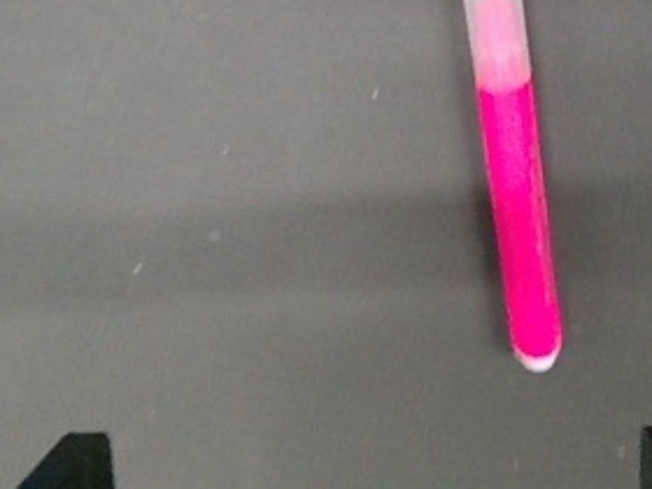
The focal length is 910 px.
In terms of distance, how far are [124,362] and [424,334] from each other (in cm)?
9.6

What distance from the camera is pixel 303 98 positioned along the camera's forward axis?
250mm

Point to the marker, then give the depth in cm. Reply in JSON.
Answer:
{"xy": [513, 192], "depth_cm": 25.0}

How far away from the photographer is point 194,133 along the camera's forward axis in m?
0.258

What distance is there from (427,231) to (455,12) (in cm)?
6.8

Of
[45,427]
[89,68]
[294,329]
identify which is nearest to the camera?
[89,68]

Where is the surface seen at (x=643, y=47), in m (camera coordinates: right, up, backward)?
(0.086, 0.053, -0.233)

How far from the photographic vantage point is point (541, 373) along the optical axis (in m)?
0.294

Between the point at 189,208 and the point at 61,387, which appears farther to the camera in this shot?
the point at 61,387

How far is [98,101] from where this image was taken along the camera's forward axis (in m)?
0.254

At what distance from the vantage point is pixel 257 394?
12.04 inches

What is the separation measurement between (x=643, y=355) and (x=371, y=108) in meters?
0.122

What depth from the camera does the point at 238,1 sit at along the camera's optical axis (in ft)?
0.774

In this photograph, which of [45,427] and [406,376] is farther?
[45,427]

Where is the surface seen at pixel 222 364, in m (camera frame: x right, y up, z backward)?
(-0.032, -0.037, -0.300)

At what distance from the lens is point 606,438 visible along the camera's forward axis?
30.6cm

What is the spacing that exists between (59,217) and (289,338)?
7.8 cm

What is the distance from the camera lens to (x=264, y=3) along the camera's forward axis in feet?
0.774
